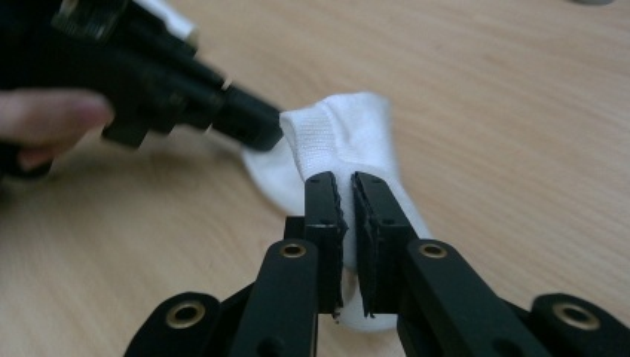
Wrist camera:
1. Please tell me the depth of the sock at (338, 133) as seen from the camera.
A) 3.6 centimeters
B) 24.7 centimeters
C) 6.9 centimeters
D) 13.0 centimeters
D) 13.0 centimeters
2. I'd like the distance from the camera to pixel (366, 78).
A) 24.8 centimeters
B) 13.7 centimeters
A) 24.8 centimeters
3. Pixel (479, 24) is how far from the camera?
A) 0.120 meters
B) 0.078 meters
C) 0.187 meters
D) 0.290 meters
D) 0.290 meters
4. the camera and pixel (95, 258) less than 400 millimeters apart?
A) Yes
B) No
A) Yes
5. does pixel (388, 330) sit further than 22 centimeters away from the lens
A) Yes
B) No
B) No
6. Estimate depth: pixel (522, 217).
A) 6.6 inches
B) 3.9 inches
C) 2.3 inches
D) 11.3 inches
A) 6.6 inches
